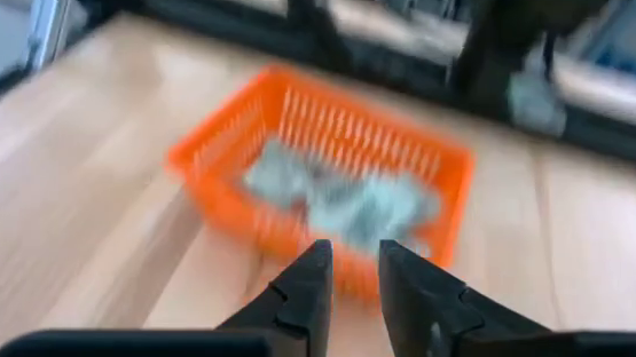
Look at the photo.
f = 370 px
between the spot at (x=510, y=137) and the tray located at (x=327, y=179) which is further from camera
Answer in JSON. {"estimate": "spot at (x=510, y=137)"}
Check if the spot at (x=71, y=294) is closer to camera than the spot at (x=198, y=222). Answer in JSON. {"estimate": true}
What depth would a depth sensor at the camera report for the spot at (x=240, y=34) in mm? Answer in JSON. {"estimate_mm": 355}
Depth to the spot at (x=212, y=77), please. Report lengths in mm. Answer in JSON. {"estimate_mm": 331}
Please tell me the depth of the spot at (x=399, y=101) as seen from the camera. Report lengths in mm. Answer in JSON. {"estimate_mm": 357}
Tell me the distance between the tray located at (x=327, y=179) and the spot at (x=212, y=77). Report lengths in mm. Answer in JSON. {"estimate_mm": 150}
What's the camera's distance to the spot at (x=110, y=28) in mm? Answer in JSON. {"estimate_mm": 354}
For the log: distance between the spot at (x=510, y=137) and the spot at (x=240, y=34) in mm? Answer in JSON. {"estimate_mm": 273}
